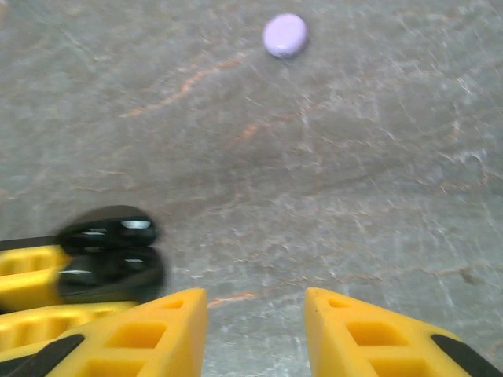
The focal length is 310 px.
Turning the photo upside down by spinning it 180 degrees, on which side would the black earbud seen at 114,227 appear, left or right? right
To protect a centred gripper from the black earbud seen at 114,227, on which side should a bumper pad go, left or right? left
